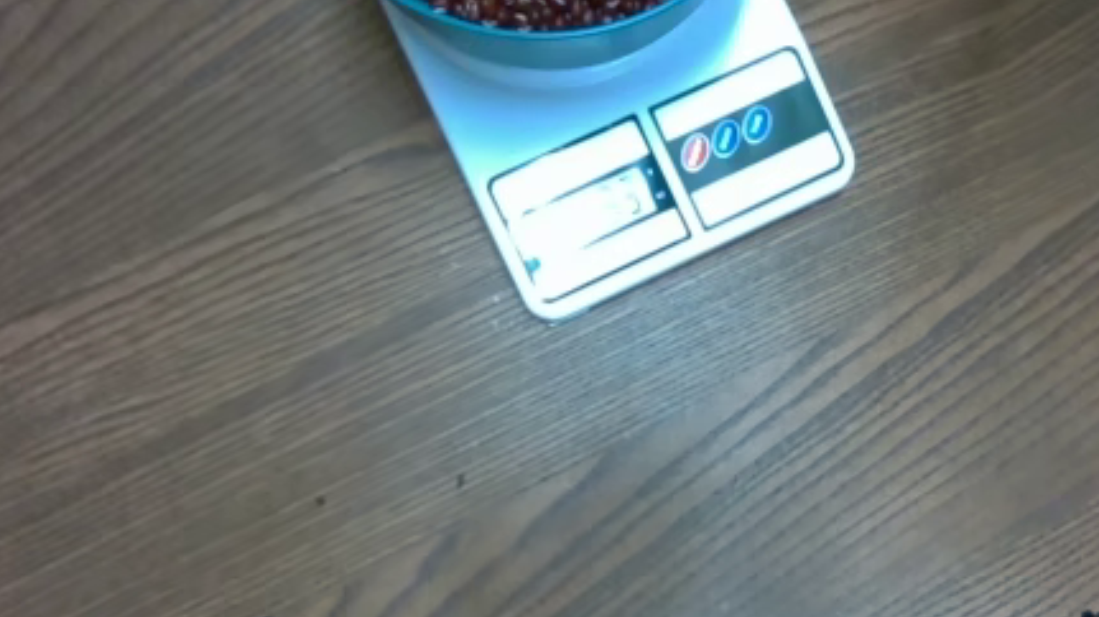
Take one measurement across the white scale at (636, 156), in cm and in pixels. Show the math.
Physical size ≈ 15.2 cm
Opposite edges: (459, 168), (789, 13)
Size in pixels = √((789 - 459)² + (168 - 13)²) = 365 px
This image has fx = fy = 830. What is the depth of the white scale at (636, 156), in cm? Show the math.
Distance from the camera = focal length × physical size / size in pixels = 830 × 15.2 / 365 = 34.6 cm
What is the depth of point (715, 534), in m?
0.35
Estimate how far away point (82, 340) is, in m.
0.34
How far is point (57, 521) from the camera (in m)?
0.33
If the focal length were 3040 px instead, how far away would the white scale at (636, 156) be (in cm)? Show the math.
Distance from the camera = focal length × physical size / size in pixels = 3040 × 15.2 / 365 = 126.6 cm
